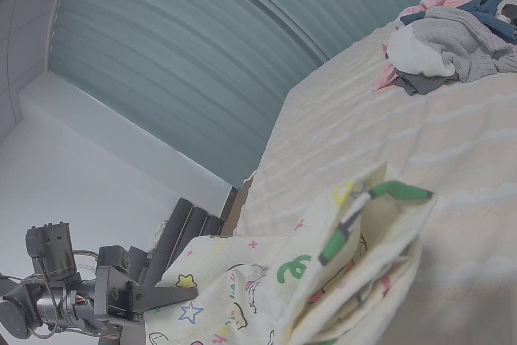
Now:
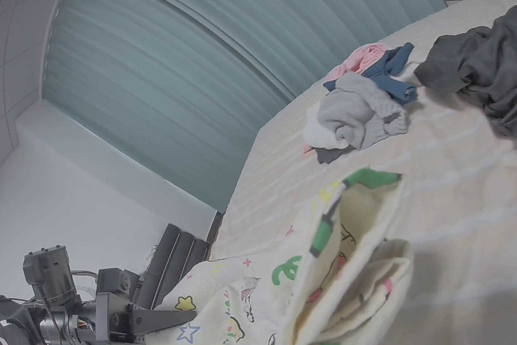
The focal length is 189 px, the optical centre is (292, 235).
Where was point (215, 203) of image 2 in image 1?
[231, 178]
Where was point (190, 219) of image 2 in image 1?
[204, 194]
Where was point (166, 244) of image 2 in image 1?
[176, 220]
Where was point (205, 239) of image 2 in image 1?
[218, 216]
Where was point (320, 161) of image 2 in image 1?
[411, 92]
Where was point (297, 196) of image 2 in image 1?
[388, 128]
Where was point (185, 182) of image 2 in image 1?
[200, 154]
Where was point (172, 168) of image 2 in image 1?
[186, 138]
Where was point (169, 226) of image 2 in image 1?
[181, 200]
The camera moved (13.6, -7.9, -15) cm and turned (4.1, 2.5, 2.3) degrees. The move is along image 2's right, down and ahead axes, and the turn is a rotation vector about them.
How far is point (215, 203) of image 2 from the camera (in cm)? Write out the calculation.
In image 1: (231, 178)
Lens distortion: small
With the camera's turn undone = (231, 178) rotated by (-4.1, -2.5, -2.3) degrees = (221, 194)
Disparity in y = 194 - 203 = -9 px, too small to triangulate
Estimated depth ≈ 226.9 cm
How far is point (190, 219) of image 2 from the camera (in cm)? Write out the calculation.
In image 1: (204, 194)
Lens distortion: too large to triangulate
Estimated depth ≈ 205.2 cm
